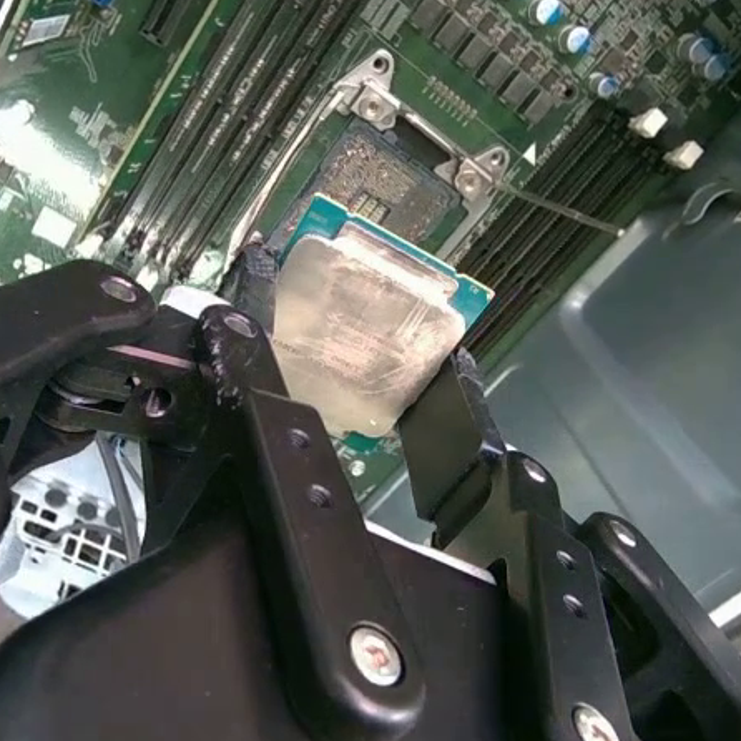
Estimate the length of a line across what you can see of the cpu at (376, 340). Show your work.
Real span ≈ 4.2 cm
Edge pixels: (276, 283), (434, 374)
Span in pixels = √((434 − 276)² + (374 − 283)²) = 182 px
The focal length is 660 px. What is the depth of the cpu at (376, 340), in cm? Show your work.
Depth = focal length × real span / span in pixels = 660 × 4.2 / 182 = 15.2 cm
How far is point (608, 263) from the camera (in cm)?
26.7
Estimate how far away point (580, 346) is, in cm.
25.8
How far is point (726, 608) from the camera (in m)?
0.157
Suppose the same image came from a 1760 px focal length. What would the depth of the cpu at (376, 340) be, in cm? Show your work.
Depth = focal length × real span / span in pixels = 1760 × 4.2 / 182 = 40.6 cm
